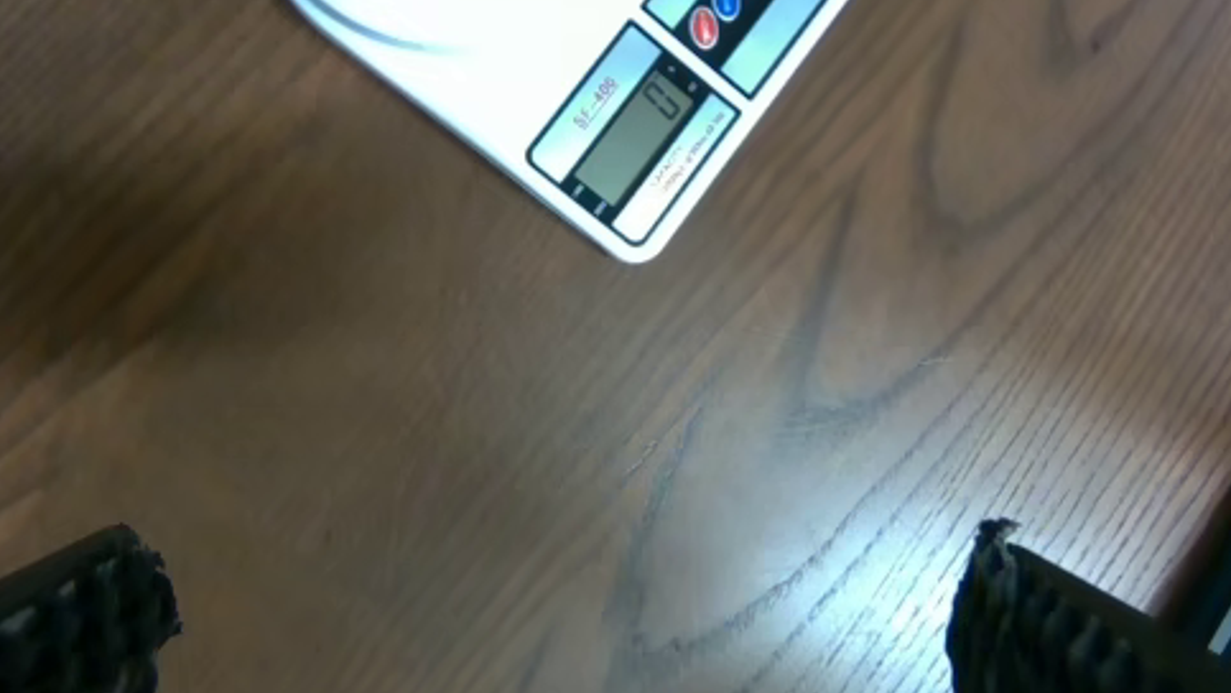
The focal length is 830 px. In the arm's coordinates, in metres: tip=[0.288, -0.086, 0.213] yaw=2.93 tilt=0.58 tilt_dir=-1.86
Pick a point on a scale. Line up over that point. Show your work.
Scale: at (597, 52)
Spot straight below the gripper: (532, 456)
Gap right in the picture ≈ 0.021 m
Gap up in the picture ≈ 0.149 m
Picture right, in the arm's axes = (cos(yaw), sin(yaw)) = (cos(2.93), sin(2.93)) = (-0.978, 0.210)
Picture up, in the arm's axes = (-sin(yaw), cos(yaw)) = (-0.210, -0.978)
Move = gap right × picture right + gap up × picture up = 0.021 × (-0.978, 0.210) + 0.149 × (-0.210, -0.978) = (-0.052, -0.141) m
New position = tip + move = (0.288, -0.086) + (-0.052, -0.141) = (0.236, -0.227) m
Distance to move = √((-0.052)² + (-0.141)²) = 0.150 m
Already lined up (within 0.02 m)? 0.150 ≥ 0.02, so no
